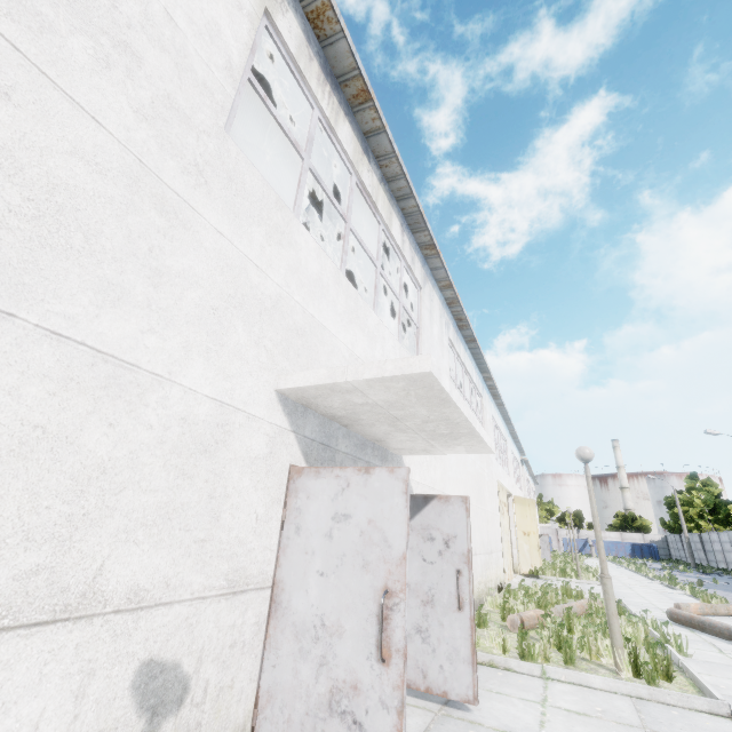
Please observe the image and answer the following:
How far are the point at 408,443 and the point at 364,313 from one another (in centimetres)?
198

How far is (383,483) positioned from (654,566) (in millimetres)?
50619

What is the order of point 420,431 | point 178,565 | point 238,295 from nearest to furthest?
point 178,565
point 238,295
point 420,431

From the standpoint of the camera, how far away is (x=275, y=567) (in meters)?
3.13

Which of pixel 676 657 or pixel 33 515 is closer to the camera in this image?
pixel 33 515

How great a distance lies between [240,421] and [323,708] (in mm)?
2117

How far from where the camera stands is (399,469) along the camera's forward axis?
2.99 metres

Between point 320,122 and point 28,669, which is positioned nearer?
point 28,669

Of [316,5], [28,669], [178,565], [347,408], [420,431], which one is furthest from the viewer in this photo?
[316,5]

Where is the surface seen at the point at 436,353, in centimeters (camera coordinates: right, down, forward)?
(173, -30, 902)

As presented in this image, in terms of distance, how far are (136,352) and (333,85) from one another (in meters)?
5.25

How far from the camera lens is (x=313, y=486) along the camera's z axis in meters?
3.28

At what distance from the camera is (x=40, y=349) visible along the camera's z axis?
1.83 metres

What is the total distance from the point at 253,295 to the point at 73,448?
182 cm

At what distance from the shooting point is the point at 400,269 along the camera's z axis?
754 cm

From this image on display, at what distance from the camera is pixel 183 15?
2.96m

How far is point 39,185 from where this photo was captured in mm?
1916

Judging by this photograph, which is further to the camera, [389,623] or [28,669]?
[389,623]

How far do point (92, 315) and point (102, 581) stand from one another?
4.76 feet

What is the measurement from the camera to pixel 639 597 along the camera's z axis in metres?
14.2

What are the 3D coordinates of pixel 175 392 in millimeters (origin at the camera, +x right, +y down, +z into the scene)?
(-1291, 182, 2480)

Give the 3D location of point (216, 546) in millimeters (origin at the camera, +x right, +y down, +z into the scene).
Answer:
(-1071, 1293, 2627)

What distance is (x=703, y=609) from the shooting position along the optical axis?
11.2 m
